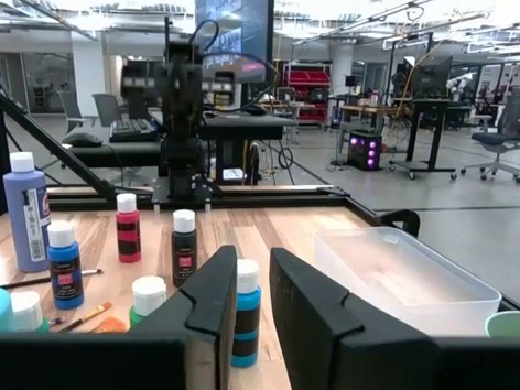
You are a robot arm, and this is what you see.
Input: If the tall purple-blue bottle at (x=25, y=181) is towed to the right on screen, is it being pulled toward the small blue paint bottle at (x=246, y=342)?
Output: yes
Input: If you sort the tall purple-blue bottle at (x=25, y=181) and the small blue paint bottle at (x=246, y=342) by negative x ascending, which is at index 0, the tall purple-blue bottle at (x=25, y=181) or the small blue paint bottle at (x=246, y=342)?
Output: the small blue paint bottle
